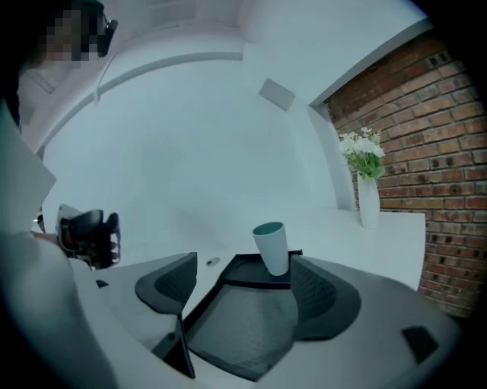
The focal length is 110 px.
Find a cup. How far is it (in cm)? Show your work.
Pixel: (272, 247)
Opposite edges: (260, 255), (287, 245)
Size in the image = sqrt((287 - 260)^2 + (255 - 245)^2) = 29 px
True size: about 6.3 cm
Depth = focal length * true size / size in the image = 110 * 6.3 / 29 = 23.9 cm
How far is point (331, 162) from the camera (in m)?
0.527
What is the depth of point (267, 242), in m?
0.228
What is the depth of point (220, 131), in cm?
53.5
